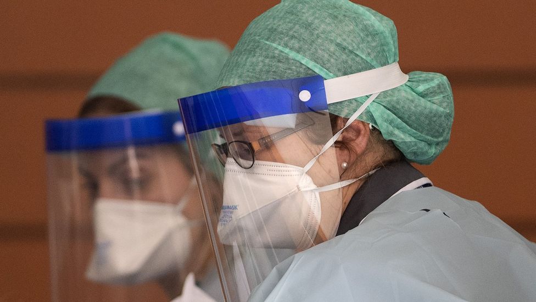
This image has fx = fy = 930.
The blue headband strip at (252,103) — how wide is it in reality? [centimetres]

3.8 cm.

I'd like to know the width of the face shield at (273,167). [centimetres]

26.3 cm.

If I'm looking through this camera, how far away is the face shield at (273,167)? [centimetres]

102.9 cm.

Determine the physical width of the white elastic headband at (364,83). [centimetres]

2.5 cm.

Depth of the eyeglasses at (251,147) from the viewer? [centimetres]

103.0 cm.

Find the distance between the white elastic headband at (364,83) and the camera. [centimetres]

104.3 cm.

